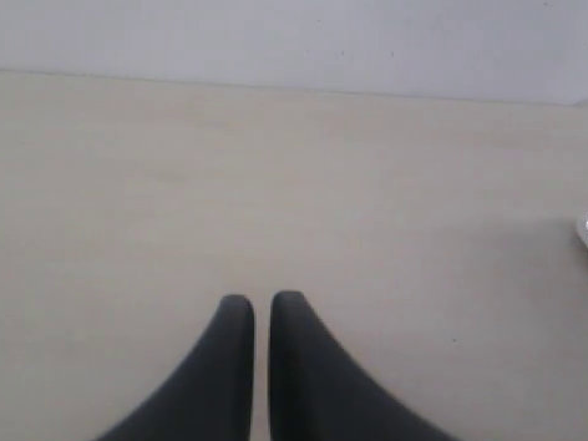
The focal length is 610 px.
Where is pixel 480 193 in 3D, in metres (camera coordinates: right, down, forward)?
(0.157, -0.023, 0.528)

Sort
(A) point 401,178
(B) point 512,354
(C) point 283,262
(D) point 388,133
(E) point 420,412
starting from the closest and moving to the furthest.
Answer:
(E) point 420,412 < (B) point 512,354 < (C) point 283,262 < (A) point 401,178 < (D) point 388,133

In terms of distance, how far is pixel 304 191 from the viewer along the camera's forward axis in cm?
50.8

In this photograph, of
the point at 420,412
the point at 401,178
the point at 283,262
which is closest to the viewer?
the point at 420,412

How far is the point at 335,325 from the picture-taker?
1.254 ft

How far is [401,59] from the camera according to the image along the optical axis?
655 mm

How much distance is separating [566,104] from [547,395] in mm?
436

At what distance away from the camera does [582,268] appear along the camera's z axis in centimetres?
45.3

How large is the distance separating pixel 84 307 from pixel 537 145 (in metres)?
0.455

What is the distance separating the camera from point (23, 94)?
2.015 ft

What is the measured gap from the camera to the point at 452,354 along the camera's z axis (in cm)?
37.2

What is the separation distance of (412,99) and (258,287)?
1.200 feet

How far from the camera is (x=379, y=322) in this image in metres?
0.388

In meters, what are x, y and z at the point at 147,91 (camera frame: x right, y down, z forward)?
(-0.156, -0.138, 0.644)

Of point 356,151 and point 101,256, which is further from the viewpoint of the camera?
point 356,151

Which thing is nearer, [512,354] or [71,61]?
[512,354]

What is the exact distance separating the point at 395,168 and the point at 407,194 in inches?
1.73

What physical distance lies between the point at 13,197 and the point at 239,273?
0.633 feet

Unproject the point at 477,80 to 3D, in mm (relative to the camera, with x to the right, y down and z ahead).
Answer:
(198, -152, 672)

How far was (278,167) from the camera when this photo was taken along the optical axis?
53.6 cm

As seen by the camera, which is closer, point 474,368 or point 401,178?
point 474,368

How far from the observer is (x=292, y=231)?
46.0 centimetres

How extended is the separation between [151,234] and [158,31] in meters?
0.284
